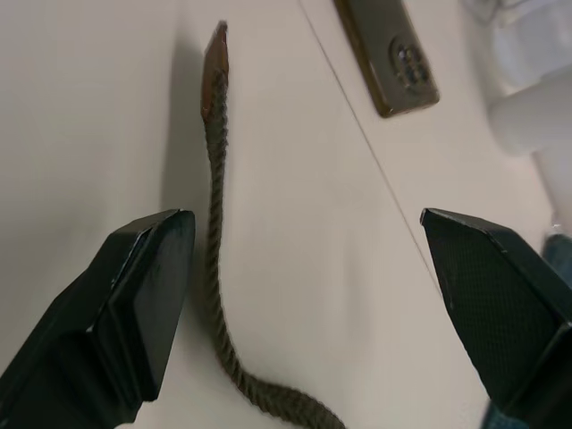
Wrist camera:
estimated depth of pixel (379, 189) = 24 cm
depth of pixel (349, 132) = 25 cm
viewer distance to pixel (498, 297) = 7 cm
estimated depth of pixel (458, 255) = 8 cm
estimated 3D distance, pixel (561, 207) to pixel (379, 189) = 33 cm
pixel (344, 255) camera distance = 20 cm
lens-to-pixel (482, 27) distance = 44 cm
